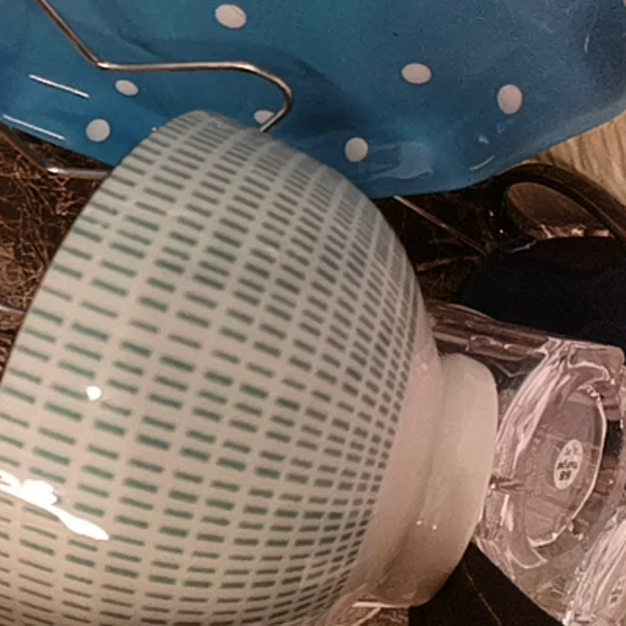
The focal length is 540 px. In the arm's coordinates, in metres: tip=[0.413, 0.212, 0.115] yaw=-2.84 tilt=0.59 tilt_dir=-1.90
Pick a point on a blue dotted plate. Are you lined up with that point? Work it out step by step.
Blue dotted plate: pixel (453, 32)
Going straight down, the gripper lands at: (236, 539)
Gap right in the picture ≈ 0.045 m
Gap up in the picture ≈ 0.102 m
Picture right, in the arm's axes = (cos(yaw), sin(yaw)) = (cos(-2.84), sin(-2.84)) = (-0.955, -0.297)
Picture up, in the arm's axes = (-sin(yaw), cos(yaw)) = (0.297, -0.955)
Move = gap right × picture right + gap up × picture up = 0.045 × (-0.955, -0.297) + 0.102 × (0.297, -0.955) = (-0.013, -0.111) m
Target = tip + move = (0.413, 0.212) + (-0.013, -0.111) = (0.400, 0.101) m
Distance to move = √((-0.013)² + (-0.111)²) = 0.112 m
Lined up (within 0.02 m)? 0.112 ≥ 0.02, so no
